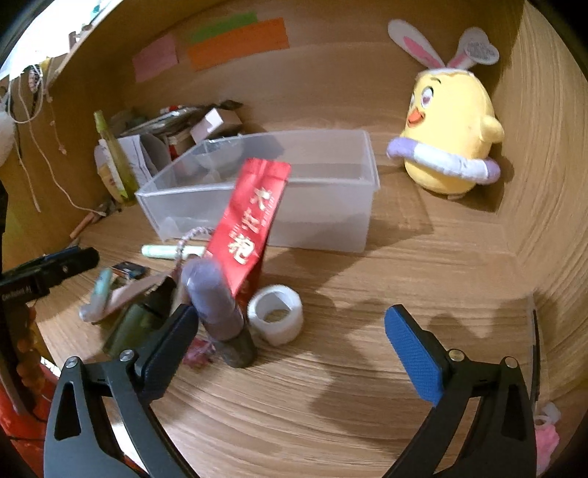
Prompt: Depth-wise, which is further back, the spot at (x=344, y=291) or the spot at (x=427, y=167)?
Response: That's the spot at (x=427, y=167).

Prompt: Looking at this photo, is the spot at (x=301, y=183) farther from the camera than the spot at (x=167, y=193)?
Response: nope

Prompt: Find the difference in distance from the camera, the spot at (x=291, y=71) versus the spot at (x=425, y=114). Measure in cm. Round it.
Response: 11 centimeters more distance.

